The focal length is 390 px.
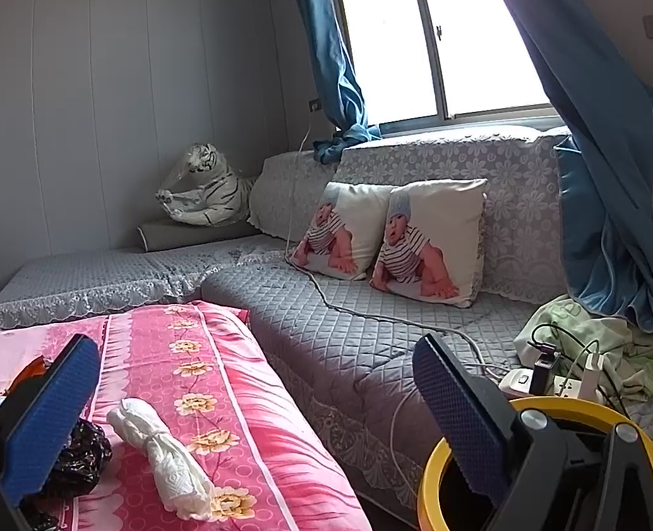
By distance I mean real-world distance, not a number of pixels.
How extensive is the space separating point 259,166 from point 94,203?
3.850 feet

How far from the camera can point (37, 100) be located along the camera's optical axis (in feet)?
5.65

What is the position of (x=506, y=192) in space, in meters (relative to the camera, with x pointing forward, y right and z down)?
(1.100, 0.567, -0.208)

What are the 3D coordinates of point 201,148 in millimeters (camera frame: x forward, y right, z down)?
(2117, -725, -681)

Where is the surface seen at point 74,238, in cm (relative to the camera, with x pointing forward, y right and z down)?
(203.5, -154.4, -14.3)

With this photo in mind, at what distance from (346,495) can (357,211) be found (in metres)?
1.20

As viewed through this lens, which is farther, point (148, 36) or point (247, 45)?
point (247, 45)

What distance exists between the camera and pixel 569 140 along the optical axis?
89.8 centimetres

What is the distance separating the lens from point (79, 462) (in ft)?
0.81

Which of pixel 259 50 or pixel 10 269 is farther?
pixel 259 50

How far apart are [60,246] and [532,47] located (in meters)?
2.56

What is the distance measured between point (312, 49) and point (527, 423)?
220.9 cm

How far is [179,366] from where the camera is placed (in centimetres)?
50.8

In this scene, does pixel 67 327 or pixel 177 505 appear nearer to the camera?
pixel 177 505

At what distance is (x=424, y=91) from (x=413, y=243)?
1.09 m

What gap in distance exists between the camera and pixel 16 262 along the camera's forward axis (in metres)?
1.83

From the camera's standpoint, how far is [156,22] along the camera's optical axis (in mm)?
2053

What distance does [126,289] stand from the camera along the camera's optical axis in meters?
1.40

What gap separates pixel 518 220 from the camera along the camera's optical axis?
1.05m

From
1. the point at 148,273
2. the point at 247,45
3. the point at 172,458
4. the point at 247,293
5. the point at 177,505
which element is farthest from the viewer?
the point at 247,45

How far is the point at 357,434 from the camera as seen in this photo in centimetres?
74.5

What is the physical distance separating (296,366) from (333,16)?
1935 millimetres

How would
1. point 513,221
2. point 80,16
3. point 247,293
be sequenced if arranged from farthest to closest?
point 80,16
point 247,293
point 513,221
